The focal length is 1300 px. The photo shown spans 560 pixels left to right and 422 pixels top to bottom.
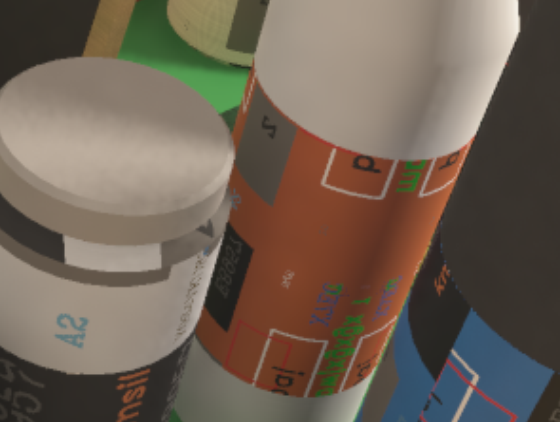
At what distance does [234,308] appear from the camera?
0.444 metres

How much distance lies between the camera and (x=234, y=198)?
0.427 m

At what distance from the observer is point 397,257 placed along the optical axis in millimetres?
424

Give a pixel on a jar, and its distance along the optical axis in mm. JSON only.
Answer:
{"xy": [84, 287], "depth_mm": 354}

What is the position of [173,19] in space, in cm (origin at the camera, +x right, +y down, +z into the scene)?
(-5.5, -9.9, 67.3)

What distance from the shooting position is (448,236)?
0.352 meters

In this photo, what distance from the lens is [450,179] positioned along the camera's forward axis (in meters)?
0.414

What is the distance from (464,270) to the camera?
13.46 inches

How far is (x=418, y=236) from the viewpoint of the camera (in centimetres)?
42.4

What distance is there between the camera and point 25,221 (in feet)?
1.154
